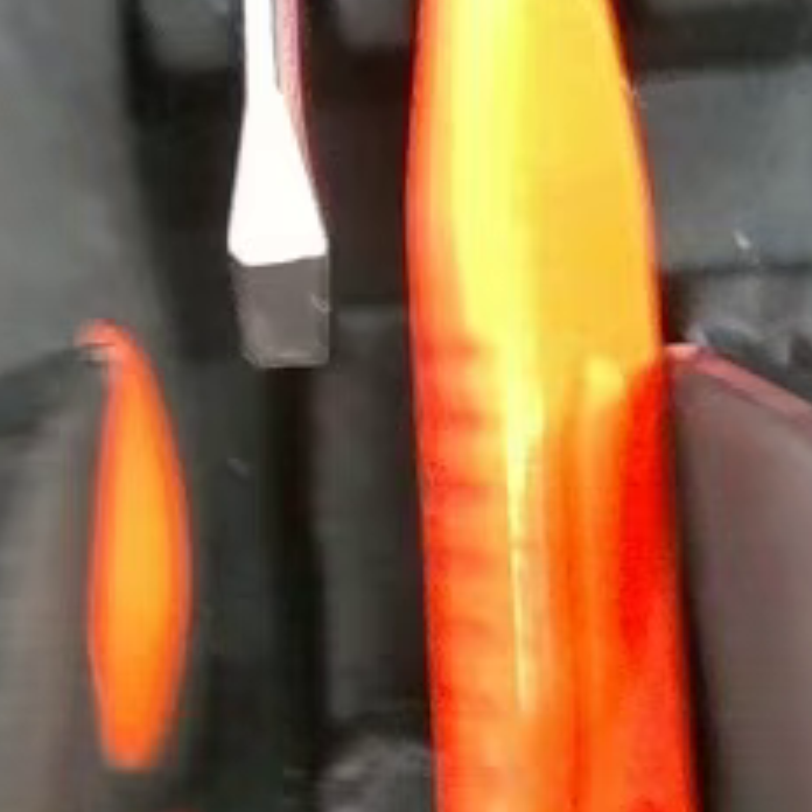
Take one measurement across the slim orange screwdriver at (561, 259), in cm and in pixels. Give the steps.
Real size ≈ 1.9 cm
Opposite edges: (406, 268), (654, 254)
Apparent size = √((654 − 406)² + (268 − 254)²) = 248 px
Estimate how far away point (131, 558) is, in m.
0.106
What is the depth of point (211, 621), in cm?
11.2
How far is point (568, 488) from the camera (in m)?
0.096
